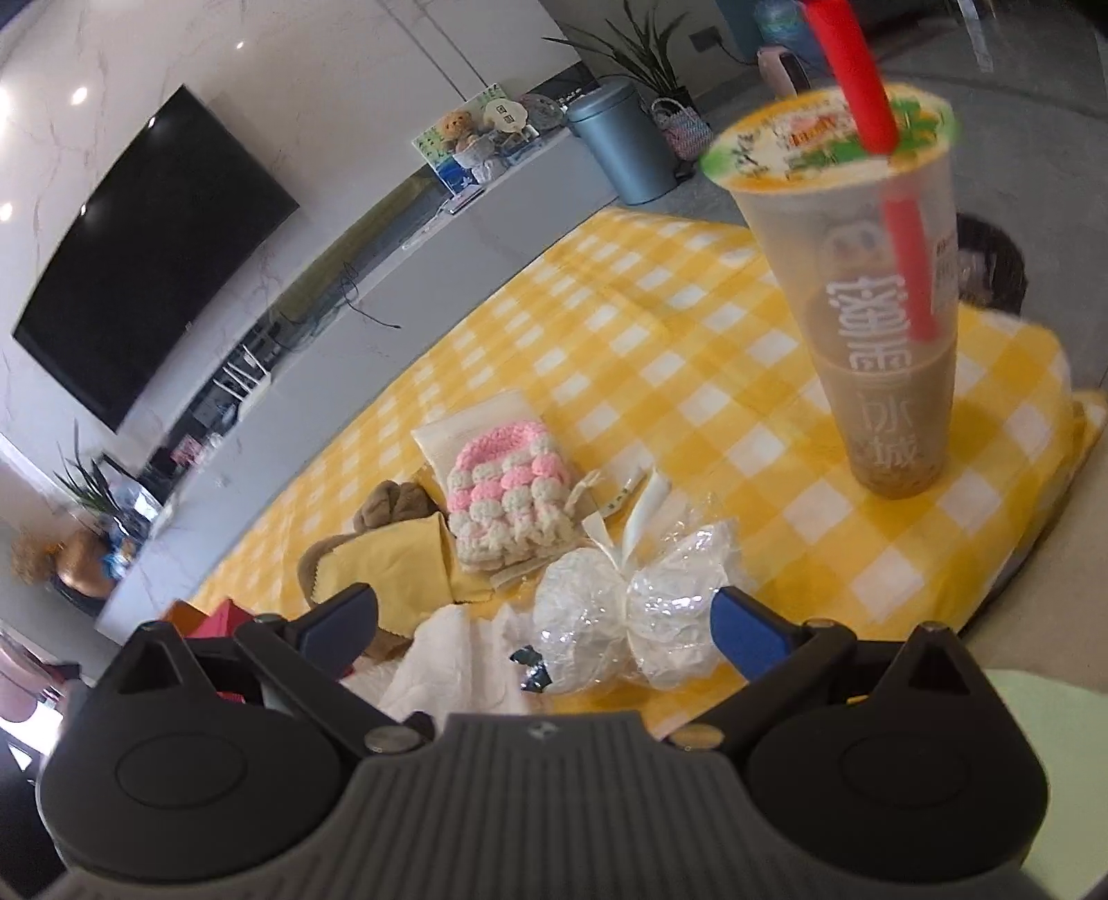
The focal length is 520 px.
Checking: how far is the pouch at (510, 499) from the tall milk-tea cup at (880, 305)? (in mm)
About 211 mm
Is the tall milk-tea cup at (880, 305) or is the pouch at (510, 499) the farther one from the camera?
The pouch
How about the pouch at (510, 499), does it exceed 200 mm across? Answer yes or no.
No
